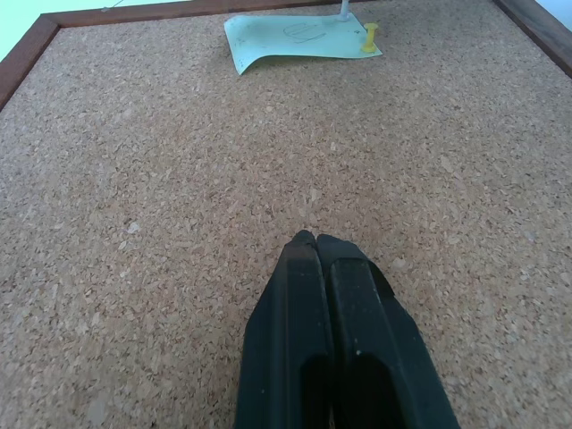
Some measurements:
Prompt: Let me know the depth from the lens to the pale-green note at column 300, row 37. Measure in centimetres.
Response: 18.2

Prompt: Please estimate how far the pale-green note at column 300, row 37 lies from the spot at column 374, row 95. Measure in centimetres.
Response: 6.0

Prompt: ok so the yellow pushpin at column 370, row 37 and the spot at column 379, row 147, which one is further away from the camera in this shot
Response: yellow pushpin at column 370, row 37

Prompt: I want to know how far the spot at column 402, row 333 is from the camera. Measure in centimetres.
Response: 6.6

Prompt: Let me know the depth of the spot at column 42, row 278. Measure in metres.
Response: 0.105

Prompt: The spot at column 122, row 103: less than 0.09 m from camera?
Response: No.

